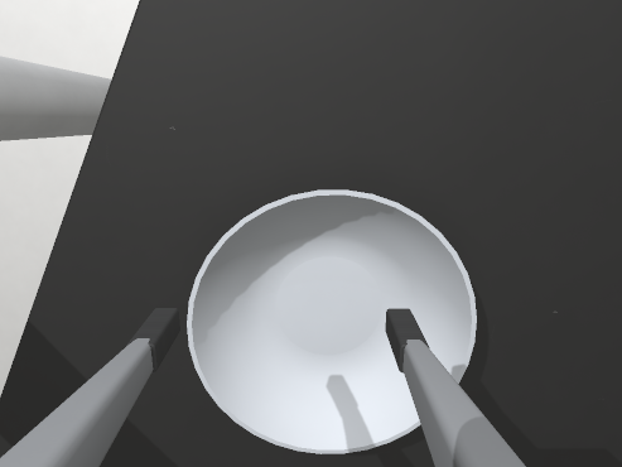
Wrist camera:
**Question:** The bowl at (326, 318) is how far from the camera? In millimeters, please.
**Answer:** It's roughly 302 mm from the lens.

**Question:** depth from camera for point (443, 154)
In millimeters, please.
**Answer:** Its depth is about 278 mm.

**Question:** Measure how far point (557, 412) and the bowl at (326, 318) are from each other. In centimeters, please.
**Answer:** Roughly 19.2 cm.

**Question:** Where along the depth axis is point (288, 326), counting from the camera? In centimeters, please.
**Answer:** It's roughly 30.3 cm from the lens.

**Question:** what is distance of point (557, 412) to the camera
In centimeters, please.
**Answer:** Somewhere near 32.8 cm.

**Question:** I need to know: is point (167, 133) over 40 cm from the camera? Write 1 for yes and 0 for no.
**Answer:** 0

